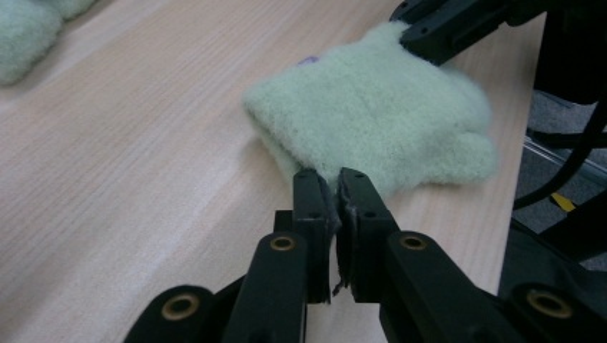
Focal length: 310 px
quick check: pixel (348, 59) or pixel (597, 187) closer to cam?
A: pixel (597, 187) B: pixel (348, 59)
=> B: pixel (348, 59)
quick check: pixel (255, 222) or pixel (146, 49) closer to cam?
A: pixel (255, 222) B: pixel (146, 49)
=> A: pixel (255, 222)
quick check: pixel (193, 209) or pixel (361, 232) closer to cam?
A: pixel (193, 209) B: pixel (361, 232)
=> B: pixel (361, 232)
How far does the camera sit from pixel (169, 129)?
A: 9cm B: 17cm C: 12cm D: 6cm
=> C: 12cm
